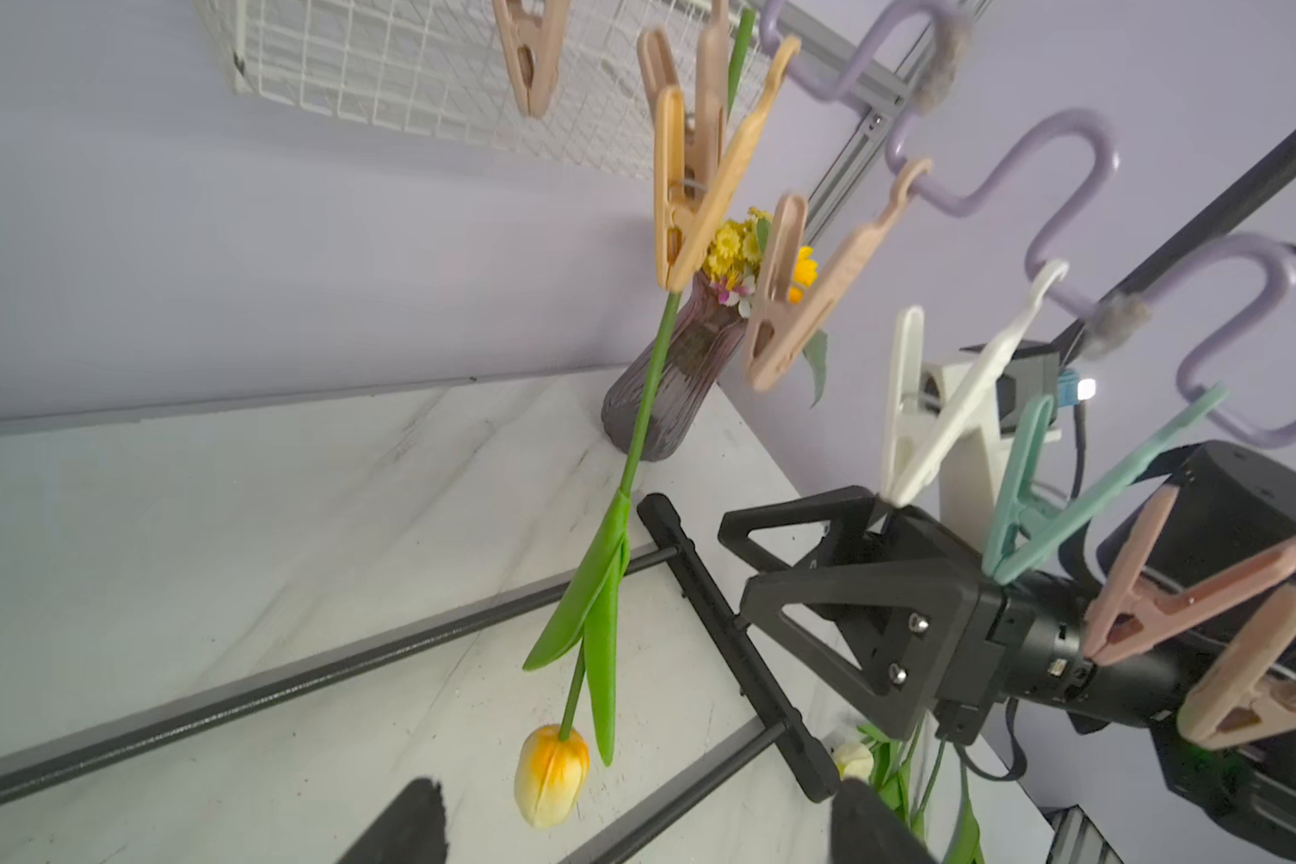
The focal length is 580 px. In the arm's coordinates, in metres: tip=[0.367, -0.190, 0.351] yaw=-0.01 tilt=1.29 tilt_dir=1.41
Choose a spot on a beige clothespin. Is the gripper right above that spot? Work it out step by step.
Beige clothespin: pixel (1239, 707)
Going straight down, the gripper lands: below the picture
Offset right in the picture ~ 0.263 m
Offset up in the picture ~ 0.071 m
Picture right, in the arm's axes = (cos(yaw), sin(yaw)) = (cos(-0.01), sin(-0.01)) = (1.000, -0.010)
Picture up, in the arm's axes = (-sin(yaw), cos(yaw)) = (0.010, 1.000)
Move = offset right * picture right + offset up * picture up = 0.263 * (1.000, -0.010) + 0.071 * (0.010, 1.000) = (0.264, 0.068) m
New position = tip + move = (0.367, -0.190) + (0.264, 0.068) = (0.631, -0.122) m
Distance to move = sqrt(0.264**2 + 0.068**2) = 0.273 m
Lined up (within 0.02 m)? 0.273 >= 0.02, so no
